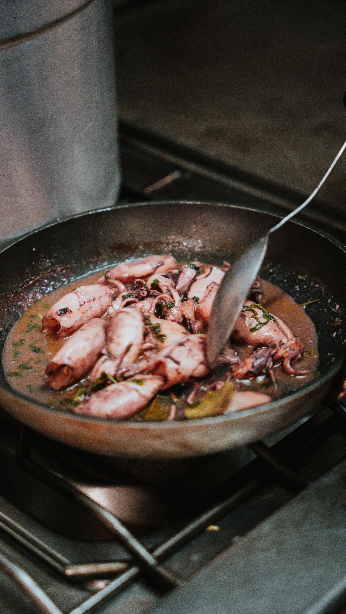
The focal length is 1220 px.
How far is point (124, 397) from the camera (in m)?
0.760
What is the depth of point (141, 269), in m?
0.895
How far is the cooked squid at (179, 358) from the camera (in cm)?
78.0
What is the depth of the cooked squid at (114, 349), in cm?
80.1
